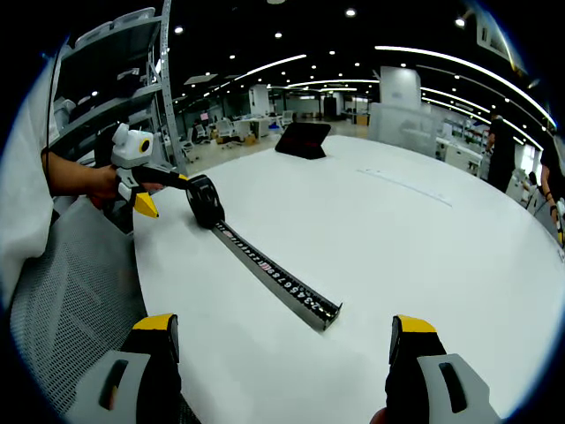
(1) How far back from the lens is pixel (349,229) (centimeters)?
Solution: 28.7 centimeters
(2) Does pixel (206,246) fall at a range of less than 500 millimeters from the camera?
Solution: yes
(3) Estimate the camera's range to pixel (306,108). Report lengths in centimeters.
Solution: 511.0 centimeters
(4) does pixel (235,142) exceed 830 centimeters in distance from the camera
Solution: no
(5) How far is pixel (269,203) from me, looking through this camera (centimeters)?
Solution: 36.4 centimeters
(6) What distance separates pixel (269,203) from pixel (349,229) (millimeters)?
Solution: 161 millimeters
